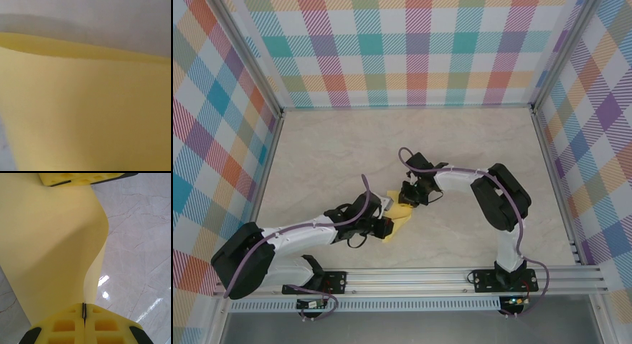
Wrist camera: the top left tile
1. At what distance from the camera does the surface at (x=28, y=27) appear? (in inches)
3.4 in
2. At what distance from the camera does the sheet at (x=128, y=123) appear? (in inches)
2.9 in
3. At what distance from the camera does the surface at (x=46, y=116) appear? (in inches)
3.7 in
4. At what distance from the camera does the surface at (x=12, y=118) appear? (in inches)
4.4 in
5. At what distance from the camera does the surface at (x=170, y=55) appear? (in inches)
2.4 in
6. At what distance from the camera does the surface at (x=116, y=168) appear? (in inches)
3.4 in
